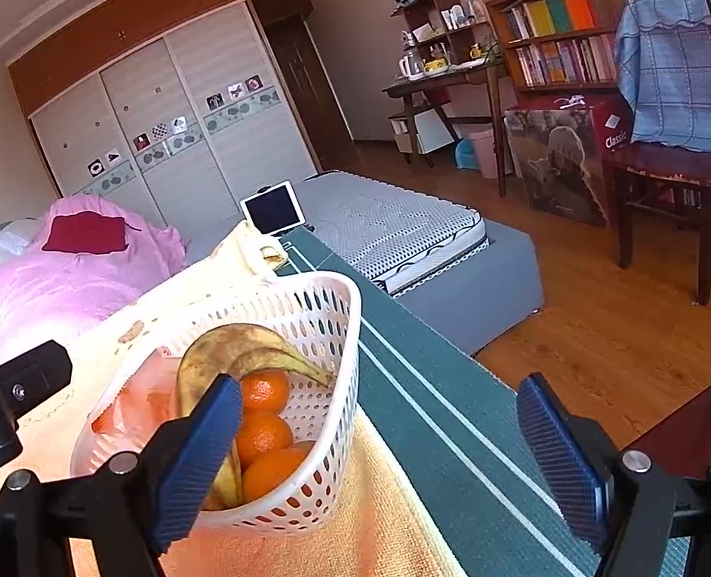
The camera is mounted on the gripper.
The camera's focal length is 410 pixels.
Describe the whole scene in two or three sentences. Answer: A white plastic basket holding bananas, orange citrus fruit and a reddish plastic bag sits on a yellow-orange towel, next to a green cloth with white stripes. Behind it are a bed with a grey base, pink bedding and a tablet propped upright. The room also has a wardrobe with sliding doors, a wooden floor, a desk, a bookcase and a chair with a blue checked cloth over it.
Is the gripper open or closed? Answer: Open
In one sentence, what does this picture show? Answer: It shows a gripper in front of a white basket of fruit in a bedroom with a bed, a wardrobe and bookshelves.
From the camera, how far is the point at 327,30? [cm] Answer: 432.8 cm.
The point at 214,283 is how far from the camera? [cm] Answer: 46.3 cm.
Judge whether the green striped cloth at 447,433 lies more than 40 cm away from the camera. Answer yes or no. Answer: No.
